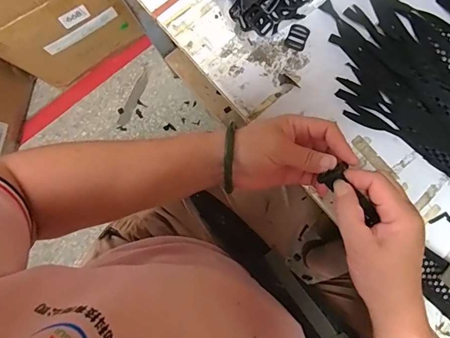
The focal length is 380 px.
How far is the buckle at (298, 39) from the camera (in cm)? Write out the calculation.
Endpoints: (302, 24), (291, 50)
Actual size ≈ 3.6 cm
Size in pixels = √((302 − 291)² + (50 − 24)²) = 28 px
Distance from the camera = focal length × actual size ÷ size in pixels = 380 × 3.6 ÷ 28 = 48.9 cm
